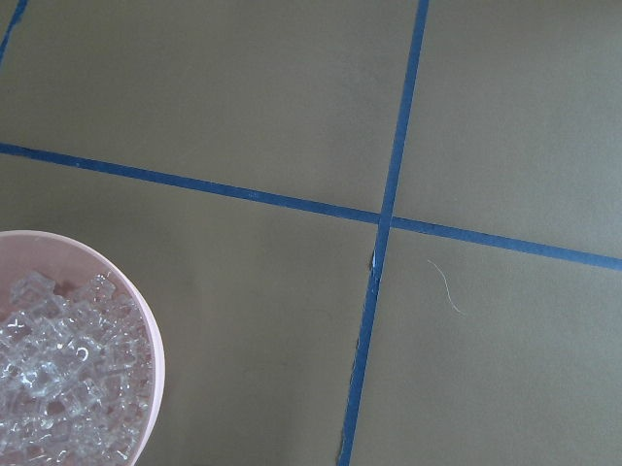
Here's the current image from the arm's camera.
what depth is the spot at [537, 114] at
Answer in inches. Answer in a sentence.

Seen from the camera, the spot at [537, 114] lies at a depth of 16.7 inches.

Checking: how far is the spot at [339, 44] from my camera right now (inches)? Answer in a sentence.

From where the picture was taken, the spot at [339, 44] is about 17.4 inches away.

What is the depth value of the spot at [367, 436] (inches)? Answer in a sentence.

Along the camera's viewing axis, the spot at [367, 436] is 14.4 inches out.

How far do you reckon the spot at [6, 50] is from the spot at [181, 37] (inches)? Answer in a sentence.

The actual distance between the spot at [6, 50] and the spot at [181, 37] is close to 6.9 inches.

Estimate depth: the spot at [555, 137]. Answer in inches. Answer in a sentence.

The depth of the spot at [555, 137] is 16.5 inches.

